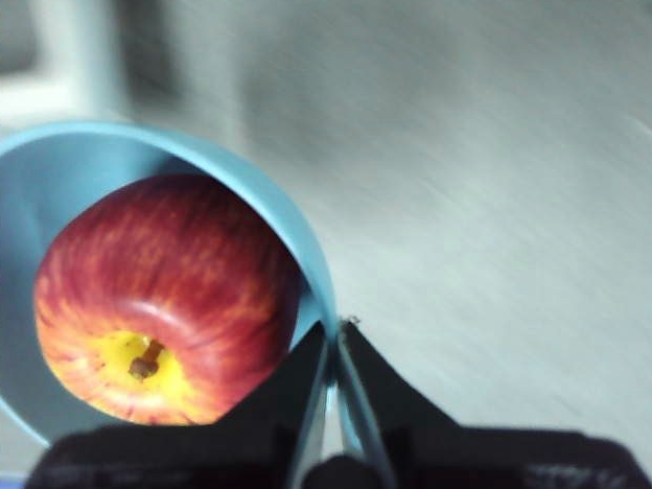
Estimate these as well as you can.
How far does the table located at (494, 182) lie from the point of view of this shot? 0.236 meters
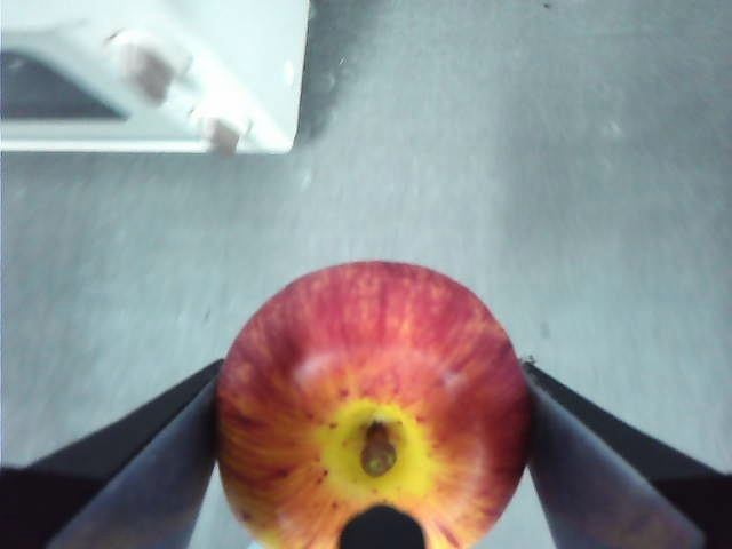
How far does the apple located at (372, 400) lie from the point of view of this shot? 0.098 meters
